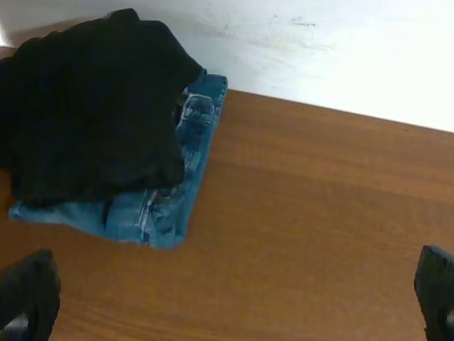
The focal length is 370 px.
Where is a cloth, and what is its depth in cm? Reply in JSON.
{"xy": [141, 217], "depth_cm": 46.0}
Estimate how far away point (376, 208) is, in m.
0.576
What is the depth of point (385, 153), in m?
0.637
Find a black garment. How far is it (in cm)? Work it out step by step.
Pixel: (71, 124)
Endpoints: (66, 30), (98, 199)
Size in pixels = √((98 − 66)² + (199 − 30)²) = 172 px
Real size ≈ 21.8 cm
Distance = focal length × real size ÷ size in pixels = 370 × 21.8 ÷ 172 = 46.9 cm
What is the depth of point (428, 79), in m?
0.588
